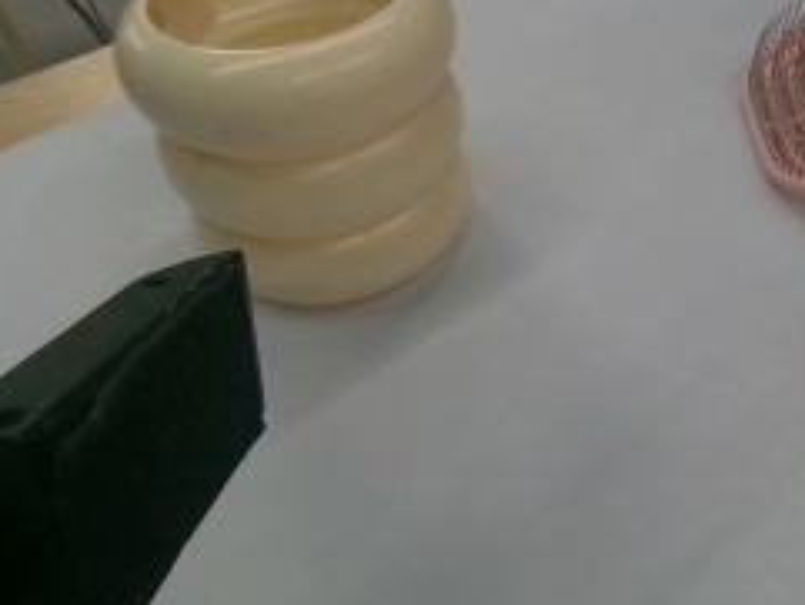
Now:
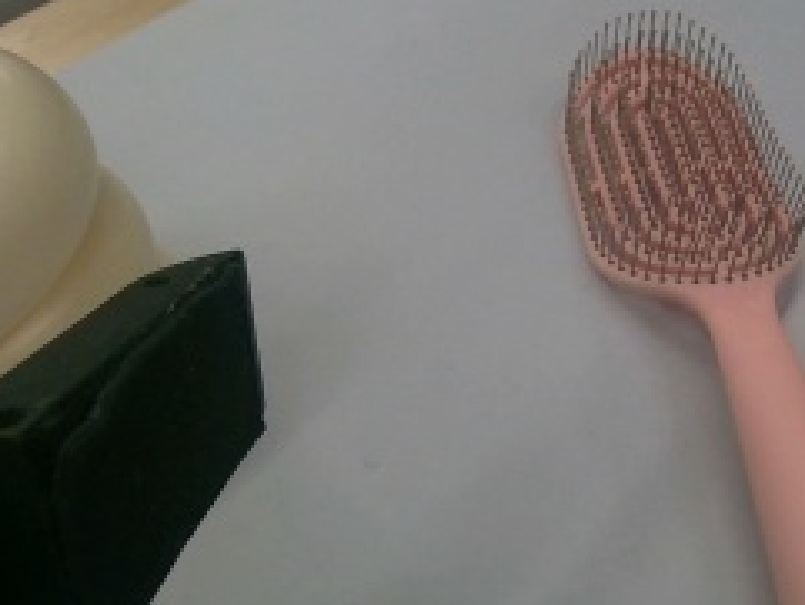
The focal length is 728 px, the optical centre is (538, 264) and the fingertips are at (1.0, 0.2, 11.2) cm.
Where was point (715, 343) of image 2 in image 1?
out of view
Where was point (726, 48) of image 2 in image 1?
out of view
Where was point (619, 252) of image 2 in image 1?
[797, 168]
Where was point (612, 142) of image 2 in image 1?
[788, 93]
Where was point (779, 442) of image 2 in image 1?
out of view
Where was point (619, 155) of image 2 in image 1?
[794, 103]
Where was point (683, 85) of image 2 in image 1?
out of view
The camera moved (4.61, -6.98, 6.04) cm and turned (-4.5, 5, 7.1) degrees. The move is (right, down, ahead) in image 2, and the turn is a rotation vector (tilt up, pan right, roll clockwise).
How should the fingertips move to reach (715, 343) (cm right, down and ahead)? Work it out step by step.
In image 1: out of view, so can't triangulate
Estimated depth: about 20.7 cm
Right of the camera = (x - centre x) * depth / focal length = (715 - 538) * 20.7 / 728 = 5.0 cm
Down from the camera = (y - centre y) * depth / focal length = (343 - 264) * 20.7 / 728 = 2.2 cm
From the fingertips = (right, down, depth) - fingertips = (5.0, 2.2, 20.7) - (1.0, 0.2, 11.2) = (4.0, 2.0, 9.5) cm
If I closed now, would that point be between the fingertips? no
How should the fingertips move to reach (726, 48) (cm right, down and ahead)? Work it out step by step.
In image 1: out of view, so can't triangulate
Estimated depth: about 32.3 cm
Right of the camera = (x - centre x) * depth / focal length = (726 - 538) * 32.3 / 728 = 8.3 cm
Down from the camera = (y - centre y) * depth / focal length = (48 - 264) * 32.3 / 728 = -9.6 cm
From the fingertips = (right, down, depth) - fingertips = (8.3, -9.6, 32.3) - (1.0, 0.2, 11.2) = (7.3, -9.8, 21.1) cm
If I closed now, would that point be between the fingertips? no
